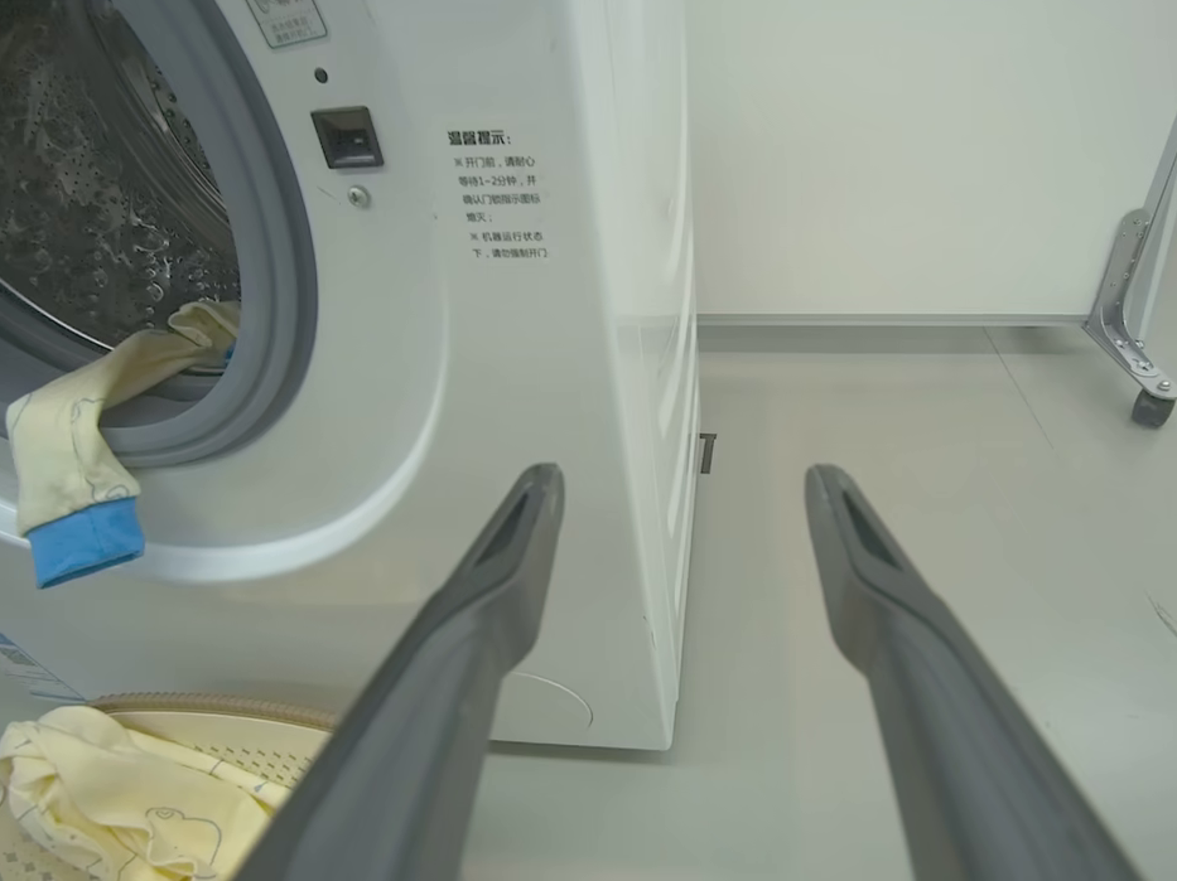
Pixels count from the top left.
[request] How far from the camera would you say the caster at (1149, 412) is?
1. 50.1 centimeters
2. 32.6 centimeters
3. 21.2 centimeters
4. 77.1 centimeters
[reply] 4.
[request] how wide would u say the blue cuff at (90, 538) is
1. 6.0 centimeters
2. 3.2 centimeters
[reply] 2.
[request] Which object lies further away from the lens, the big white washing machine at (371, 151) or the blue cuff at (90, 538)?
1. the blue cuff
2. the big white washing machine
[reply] 1.
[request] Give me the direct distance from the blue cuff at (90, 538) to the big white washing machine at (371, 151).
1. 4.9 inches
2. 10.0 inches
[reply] 2.
